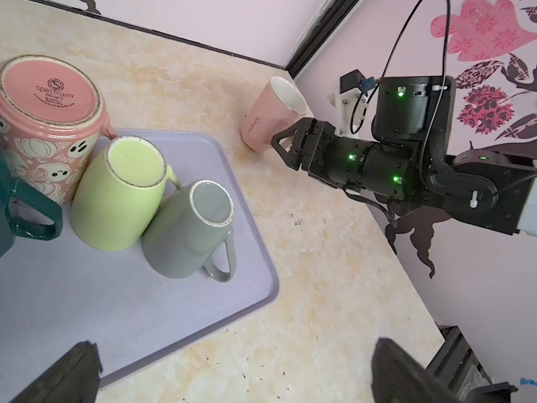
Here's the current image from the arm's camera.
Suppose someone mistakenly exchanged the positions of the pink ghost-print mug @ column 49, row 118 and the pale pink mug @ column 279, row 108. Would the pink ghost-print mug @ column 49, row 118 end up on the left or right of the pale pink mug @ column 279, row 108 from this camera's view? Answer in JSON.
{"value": "right"}
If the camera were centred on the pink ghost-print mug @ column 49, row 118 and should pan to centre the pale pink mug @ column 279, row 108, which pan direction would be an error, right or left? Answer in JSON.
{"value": "left"}
